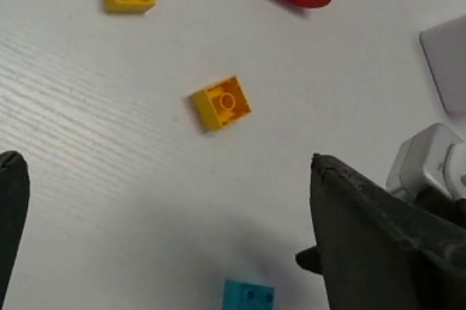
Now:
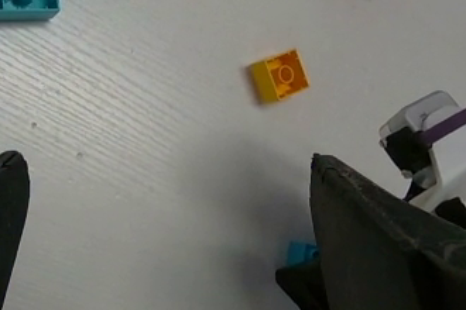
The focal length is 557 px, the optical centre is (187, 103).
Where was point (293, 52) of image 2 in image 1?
[233, 79]
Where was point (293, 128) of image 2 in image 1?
[239, 153]
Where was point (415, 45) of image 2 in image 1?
[357, 61]
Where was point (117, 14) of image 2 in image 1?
[54, 55]
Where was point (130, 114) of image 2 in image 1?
[72, 153]
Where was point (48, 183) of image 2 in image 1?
out of view
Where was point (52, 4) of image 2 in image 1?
out of view
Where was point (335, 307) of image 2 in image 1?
on the gripper
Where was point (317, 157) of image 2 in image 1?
on the gripper
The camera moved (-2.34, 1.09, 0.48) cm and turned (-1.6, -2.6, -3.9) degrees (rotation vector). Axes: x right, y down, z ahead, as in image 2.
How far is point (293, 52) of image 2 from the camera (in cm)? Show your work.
Match in image 1: (233, 79)
Lens distortion: small
Corrected for the turn = (233, 79) rotated by (1.6, 2.6, 3.9) degrees = (261, 67)
Disparity in x = 261 - 293 = -32 px
Pixels from centre = 261 - 187 = 74 px
Depth = (focal length * move right - pixels from centre * move ahead) / disparity = (557 * (-2.34) - 74 * 0.48) / (-32) = (-1303.38 - 35.52) / (-32) = -1338.9 / (-32) = 41.8 cm
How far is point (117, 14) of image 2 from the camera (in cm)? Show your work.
Match in image 1: (54, 55)
Lens distortion: small
Corrected for the turn = (54, 55) rotated by (1.6, 2.6, 3.9) degrees = (84, 32)
Disparity in x = 84 - 117 = -33 px
Pixels from centre = 84 - 187 = -103 px
Depth = (focal length * move right - pixels from centre * move ahead) / disparity = (557 * (-2.34) - (-103) * 0.48) / (-33) = (-1303.38 - (-49.44)) / (-33) = -1253.94 / (-33) = 38.0 cm
